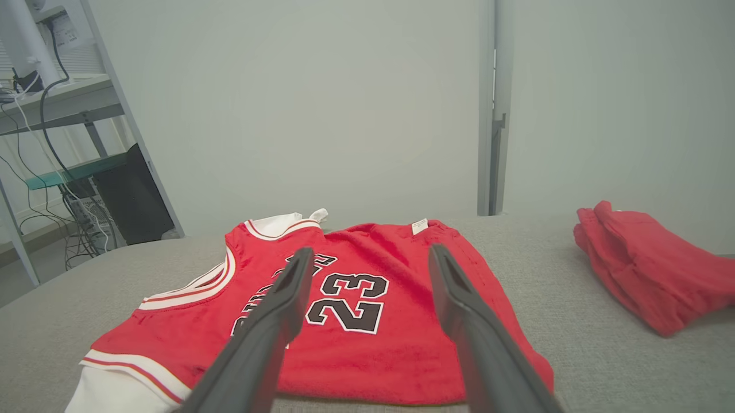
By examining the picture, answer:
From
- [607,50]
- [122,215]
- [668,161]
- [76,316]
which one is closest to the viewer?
[76,316]

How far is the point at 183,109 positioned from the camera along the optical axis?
30.31 inches

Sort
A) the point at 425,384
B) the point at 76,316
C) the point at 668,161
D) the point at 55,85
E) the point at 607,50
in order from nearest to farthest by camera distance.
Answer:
the point at 425,384 → the point at 76,316 → the point at 607,50 → the point at 668,161 → the point at 55,85

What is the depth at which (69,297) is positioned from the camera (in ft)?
1.368

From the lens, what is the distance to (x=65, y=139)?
2152 mm

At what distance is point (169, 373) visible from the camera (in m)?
0.226

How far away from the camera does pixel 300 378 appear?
225 mm

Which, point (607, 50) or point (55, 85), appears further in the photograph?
point (55, 85)

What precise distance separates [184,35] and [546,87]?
87.6cm

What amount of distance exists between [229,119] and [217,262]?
0.492 metres

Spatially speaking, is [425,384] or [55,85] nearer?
[425,384]

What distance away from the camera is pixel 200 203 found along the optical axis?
2.954 feet

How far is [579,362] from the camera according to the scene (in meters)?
0.217

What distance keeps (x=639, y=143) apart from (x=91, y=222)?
84.27 inches

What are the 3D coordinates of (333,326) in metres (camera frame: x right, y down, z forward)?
(-0.033, 0.095, 0.278)

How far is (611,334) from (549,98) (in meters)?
0.596

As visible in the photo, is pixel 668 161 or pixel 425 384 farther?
pixel 668 161

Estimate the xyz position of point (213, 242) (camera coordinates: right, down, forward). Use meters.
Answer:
(-0.291, 0.024, 0.535)

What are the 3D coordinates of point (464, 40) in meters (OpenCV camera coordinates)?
(0.215, -0.418, 0.614)

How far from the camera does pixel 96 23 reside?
692mm

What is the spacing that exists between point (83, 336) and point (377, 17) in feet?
2.491

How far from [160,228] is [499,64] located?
1.871m

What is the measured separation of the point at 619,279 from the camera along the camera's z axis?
0.848 ft
